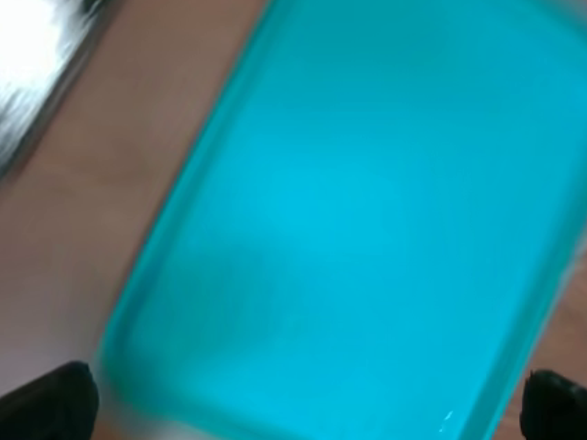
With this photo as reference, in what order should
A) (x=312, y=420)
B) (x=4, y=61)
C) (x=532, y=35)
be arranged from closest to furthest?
(x=4, y=61) → (x=312, y=420) → (x=532, y=35)

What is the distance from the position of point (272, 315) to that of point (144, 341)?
0.289 feet

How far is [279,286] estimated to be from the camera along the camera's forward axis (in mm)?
320

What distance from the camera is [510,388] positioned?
1.195 feet

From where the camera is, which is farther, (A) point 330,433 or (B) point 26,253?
(A) point 330,433

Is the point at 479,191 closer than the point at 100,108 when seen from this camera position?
No

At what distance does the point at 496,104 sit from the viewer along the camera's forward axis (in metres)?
0.349

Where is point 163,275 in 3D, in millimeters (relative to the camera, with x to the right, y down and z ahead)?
(-87, 37, 303)

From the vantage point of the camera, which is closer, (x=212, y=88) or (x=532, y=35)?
(x=212, y=88)

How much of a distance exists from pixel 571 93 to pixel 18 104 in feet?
1.341

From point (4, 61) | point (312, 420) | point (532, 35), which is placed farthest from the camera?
point (532, 35)

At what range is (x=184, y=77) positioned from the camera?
0.993 feet

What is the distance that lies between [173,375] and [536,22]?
0.387 m

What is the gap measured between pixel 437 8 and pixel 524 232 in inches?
7.47

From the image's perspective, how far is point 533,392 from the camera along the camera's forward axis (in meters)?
0.089

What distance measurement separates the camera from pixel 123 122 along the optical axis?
0.972 ft

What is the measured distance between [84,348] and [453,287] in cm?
27.0

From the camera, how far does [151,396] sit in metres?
0.304

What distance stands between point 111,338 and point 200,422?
0.281 ft

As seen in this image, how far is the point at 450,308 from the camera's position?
0.350 meters

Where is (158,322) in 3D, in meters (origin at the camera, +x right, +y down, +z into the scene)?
(-0.091, 0.069, 0.304)

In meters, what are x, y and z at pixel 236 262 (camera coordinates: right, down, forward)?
(-0.039, 0.030, 0.313)

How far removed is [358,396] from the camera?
1.105 feet
